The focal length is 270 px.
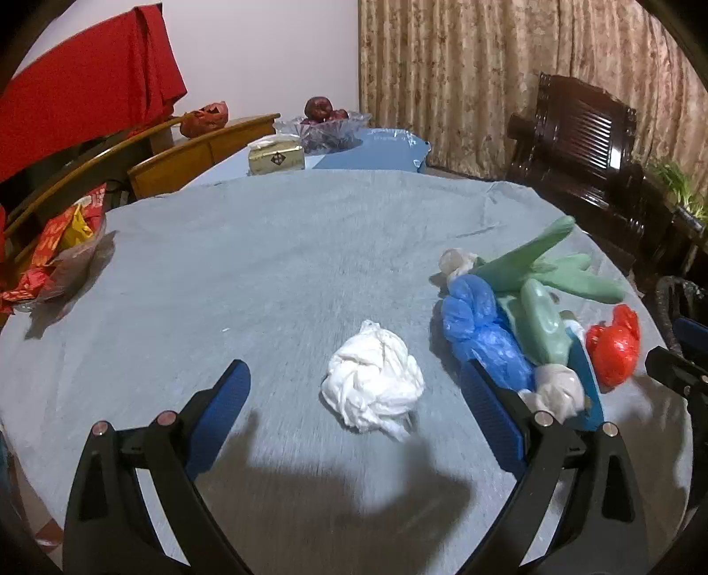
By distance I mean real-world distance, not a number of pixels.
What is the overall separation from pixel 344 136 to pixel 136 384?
0.67 m

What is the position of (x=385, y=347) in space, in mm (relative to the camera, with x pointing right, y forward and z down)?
(17, 156, 33)

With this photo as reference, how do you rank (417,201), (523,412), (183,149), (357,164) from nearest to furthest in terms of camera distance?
(523,412)
(417,201)
(357,164)
(183,149)

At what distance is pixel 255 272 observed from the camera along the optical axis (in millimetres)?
271

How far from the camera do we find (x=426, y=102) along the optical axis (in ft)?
5.73

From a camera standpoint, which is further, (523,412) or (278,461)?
(278,461)

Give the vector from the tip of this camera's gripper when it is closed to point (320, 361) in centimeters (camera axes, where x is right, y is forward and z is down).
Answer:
(-2.6, 6.0, 1.6)

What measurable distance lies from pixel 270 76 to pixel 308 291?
1.89m

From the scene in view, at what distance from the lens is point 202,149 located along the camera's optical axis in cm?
95.4

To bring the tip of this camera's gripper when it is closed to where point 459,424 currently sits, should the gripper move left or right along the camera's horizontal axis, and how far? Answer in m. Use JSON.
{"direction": "right", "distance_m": 0.065}

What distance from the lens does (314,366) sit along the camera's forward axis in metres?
0.19

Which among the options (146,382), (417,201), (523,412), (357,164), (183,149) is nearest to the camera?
(523,412)

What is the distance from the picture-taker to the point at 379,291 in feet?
0.79

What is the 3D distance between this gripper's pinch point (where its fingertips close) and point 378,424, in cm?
4.7

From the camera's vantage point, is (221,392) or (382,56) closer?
(221,392)

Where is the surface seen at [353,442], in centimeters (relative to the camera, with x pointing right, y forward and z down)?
(-0.2, 14.6, 9.2)

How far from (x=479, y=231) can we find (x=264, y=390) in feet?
0.96

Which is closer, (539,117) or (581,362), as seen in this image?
(581,362)

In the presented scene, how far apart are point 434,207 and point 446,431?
297mm

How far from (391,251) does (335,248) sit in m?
0.06

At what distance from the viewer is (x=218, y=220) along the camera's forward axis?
14.55 inches

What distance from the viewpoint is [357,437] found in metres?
0.15

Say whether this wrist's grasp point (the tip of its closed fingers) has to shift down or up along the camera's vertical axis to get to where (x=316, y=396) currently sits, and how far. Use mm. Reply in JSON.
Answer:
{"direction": "down", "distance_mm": 36}

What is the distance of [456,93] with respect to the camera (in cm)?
157.1

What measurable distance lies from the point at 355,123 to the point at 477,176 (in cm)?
170.3

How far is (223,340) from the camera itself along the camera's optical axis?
0.677ft

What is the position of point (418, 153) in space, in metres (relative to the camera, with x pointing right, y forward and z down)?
(0.220, 0.862, -0.486)
